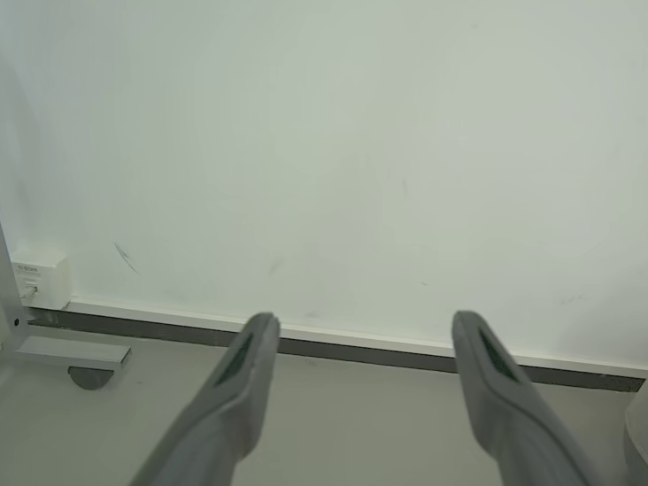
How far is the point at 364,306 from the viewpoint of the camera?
2.675 ft

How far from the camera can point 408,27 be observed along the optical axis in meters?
0.626

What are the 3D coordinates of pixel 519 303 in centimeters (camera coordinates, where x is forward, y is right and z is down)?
(79.4, 37.5, 11.4)

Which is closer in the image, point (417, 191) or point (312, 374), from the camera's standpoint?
point (417, 191)

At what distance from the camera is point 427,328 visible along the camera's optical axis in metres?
0.829

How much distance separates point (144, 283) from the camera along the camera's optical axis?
0.818 metres

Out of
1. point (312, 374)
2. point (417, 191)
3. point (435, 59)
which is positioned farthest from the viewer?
point (312, 374)

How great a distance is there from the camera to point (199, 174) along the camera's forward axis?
2.395 feet

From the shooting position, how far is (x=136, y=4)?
0.639m

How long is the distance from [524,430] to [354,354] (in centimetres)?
80.9

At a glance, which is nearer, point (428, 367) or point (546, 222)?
point (546, 222)

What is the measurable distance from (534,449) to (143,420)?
73.9 cm

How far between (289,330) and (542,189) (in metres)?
0.516

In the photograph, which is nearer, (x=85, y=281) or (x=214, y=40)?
(x=214, y=40)

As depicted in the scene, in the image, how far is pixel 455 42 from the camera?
629 mm

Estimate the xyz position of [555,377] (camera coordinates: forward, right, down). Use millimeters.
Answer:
(851, 491, 283)

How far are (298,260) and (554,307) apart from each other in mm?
500

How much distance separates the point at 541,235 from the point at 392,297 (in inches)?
11.23

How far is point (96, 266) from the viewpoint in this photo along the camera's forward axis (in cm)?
80.9

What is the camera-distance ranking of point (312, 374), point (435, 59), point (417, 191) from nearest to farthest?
1. point (435, 59)
2. point (417, 191)
3. point (312, 374)

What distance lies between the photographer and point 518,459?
0.067 m

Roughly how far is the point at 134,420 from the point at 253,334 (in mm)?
699

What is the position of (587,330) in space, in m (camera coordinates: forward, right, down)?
(0.811, 0.530, 0.174)
